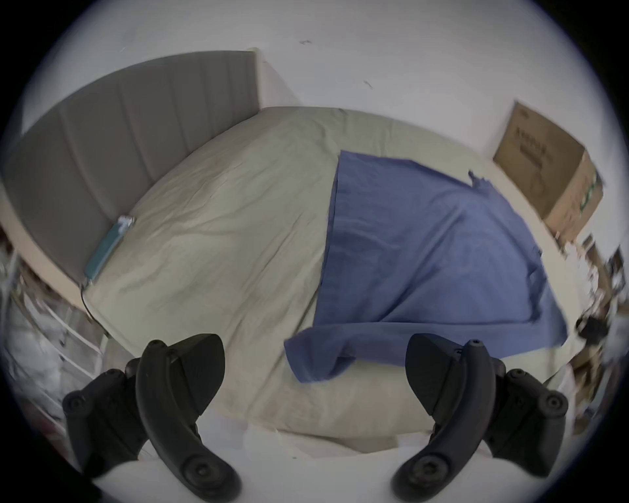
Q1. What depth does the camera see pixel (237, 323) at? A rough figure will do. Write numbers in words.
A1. Eighteen centimetres.

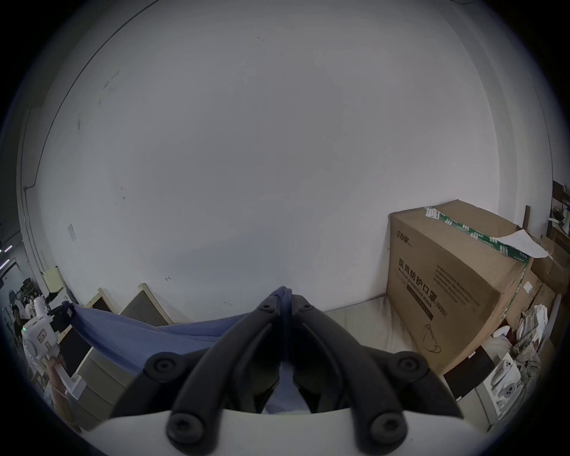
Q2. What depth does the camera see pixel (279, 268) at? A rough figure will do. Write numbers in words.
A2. Seventy-nine centimetres.

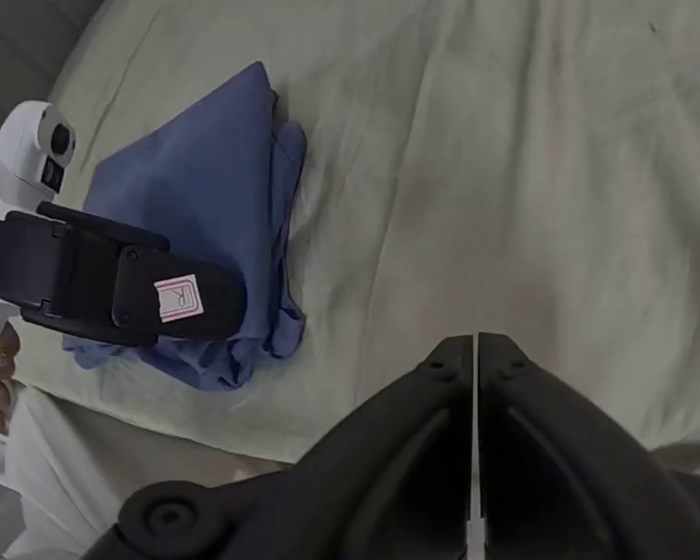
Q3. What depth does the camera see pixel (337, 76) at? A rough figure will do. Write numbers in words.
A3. Twenty-seven centimetres.

